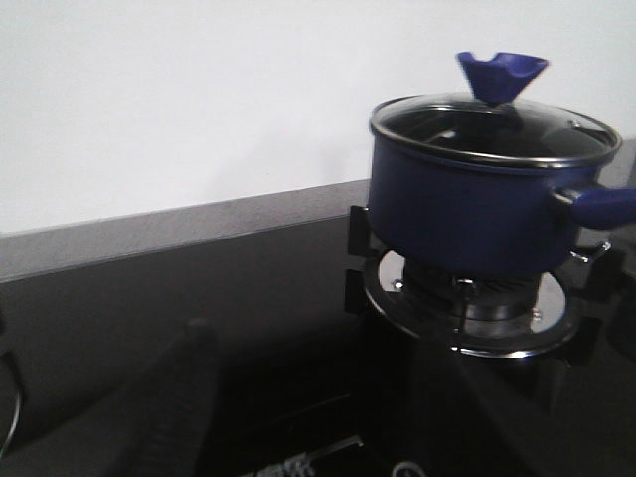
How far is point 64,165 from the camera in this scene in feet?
1.630

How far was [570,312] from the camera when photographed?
388 mm

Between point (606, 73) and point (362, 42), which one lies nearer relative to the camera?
point (362, 42)

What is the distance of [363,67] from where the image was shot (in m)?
0.597

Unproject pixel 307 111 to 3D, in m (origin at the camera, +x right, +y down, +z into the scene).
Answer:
(-0.013, -0.129, 0.591)

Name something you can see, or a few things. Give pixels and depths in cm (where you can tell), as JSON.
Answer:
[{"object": "glass lid", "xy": [495, 130]}, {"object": "pot", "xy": [463, 204], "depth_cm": 29.9}, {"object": "blue handle", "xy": [600, 204], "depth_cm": 27.4}, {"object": "blue knob", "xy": [501, 75], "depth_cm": 32.2}]

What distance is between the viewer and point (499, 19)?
25.77 inches

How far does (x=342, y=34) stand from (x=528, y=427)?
553 mm

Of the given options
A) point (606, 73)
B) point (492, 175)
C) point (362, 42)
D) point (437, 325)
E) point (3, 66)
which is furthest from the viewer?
point (606, 73)

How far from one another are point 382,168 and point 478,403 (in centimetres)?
26.5

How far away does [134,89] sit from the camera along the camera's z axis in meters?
0.498

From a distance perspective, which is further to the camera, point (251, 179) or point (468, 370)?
point (251, 179)

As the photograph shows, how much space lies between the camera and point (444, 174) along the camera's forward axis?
0.296 metres

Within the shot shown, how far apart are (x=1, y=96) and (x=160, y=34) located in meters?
0.155

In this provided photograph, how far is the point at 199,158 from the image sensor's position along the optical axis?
556mm

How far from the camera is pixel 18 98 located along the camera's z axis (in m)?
0.457

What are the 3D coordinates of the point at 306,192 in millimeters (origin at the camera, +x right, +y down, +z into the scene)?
(-15, -33, 620)

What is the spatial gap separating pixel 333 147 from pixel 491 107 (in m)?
0.297
